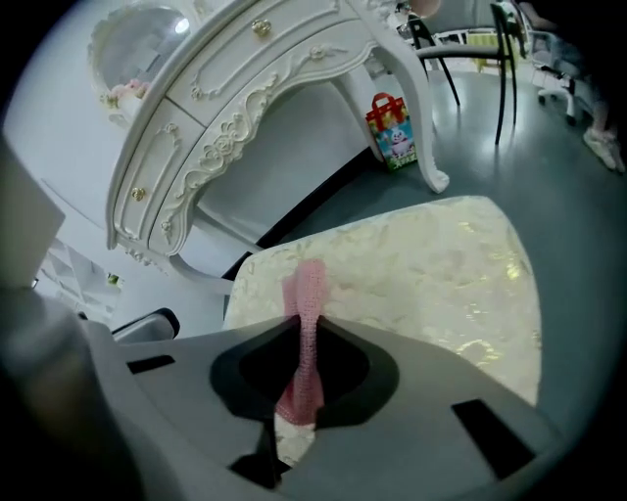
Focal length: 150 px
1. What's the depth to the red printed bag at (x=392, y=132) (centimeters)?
About 49.0 cm.
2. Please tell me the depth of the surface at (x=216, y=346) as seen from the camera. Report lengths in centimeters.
Looks like 5.4 cm.
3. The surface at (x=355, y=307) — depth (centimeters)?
The depth is 9.5 cm.
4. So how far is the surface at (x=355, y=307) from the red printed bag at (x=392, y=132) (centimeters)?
~72.1 cm
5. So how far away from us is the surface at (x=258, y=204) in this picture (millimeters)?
Roughly 780 mm from the viewpoint.
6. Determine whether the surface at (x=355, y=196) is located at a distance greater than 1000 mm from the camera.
Nope.
